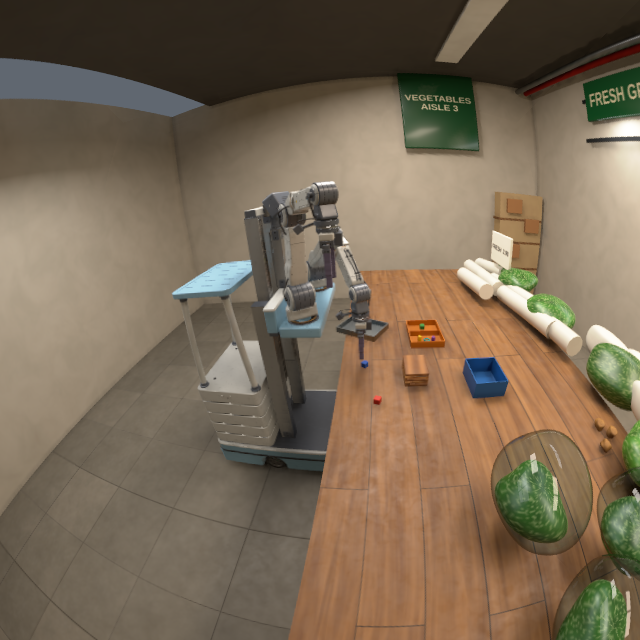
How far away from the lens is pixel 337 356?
271.3 centimetres

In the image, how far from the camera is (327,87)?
2.798 m

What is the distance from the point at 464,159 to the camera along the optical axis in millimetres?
2939

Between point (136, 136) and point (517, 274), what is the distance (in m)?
4.134

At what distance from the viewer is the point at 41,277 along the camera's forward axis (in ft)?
5.431

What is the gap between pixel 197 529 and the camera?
121.3 cm

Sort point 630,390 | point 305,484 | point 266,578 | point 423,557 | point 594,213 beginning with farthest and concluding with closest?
point 594,213, point 305,484, point 266,578, point 630,390, point 423,557

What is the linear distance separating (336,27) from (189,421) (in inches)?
134.00

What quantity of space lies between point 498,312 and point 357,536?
1461 millimetres

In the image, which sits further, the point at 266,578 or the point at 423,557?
the point at 266,578

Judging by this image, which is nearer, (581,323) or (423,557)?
(423,557)

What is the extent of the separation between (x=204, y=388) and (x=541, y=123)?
4.513 m

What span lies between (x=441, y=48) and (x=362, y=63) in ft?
2.958

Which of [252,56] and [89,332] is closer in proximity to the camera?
[252,56]

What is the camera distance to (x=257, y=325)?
4.166ft

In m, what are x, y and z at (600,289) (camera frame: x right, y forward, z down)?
(2.767, 1.919, -0.301)

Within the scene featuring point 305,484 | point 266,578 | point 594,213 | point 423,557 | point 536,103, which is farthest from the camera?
point 536,103

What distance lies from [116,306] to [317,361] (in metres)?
2.229

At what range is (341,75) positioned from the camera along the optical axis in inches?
102.52

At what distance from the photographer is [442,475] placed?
26.59 inches

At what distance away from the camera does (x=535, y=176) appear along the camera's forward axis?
9.190 feet

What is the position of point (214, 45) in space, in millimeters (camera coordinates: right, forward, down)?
(-871, 1533, -2267)

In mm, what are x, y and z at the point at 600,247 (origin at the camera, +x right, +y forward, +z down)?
(2745, 1849, -709)
